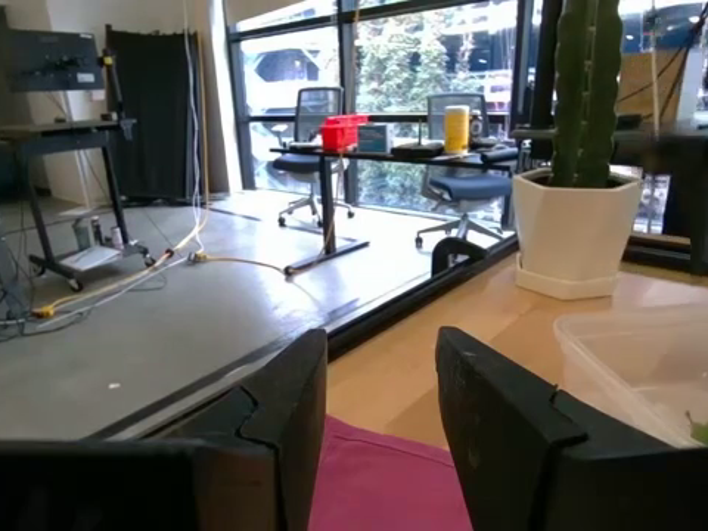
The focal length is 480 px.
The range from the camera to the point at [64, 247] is 307 cm.
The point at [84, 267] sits 264 cm from the camera.
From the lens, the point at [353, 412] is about 36 cm away.
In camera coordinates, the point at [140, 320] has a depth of 227 cm.
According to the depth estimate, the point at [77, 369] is 187 cm from the camera.
